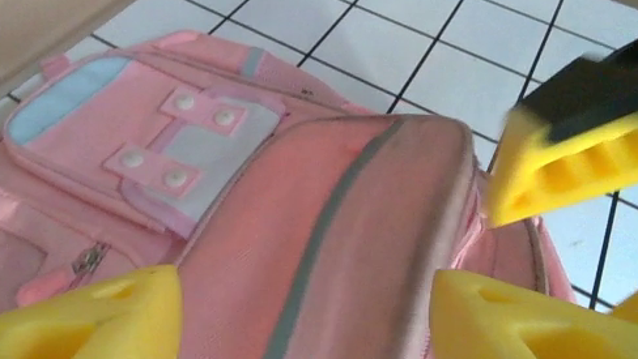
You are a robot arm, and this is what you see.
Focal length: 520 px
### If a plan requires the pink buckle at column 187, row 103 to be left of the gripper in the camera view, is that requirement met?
yes

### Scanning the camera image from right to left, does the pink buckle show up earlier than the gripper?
no

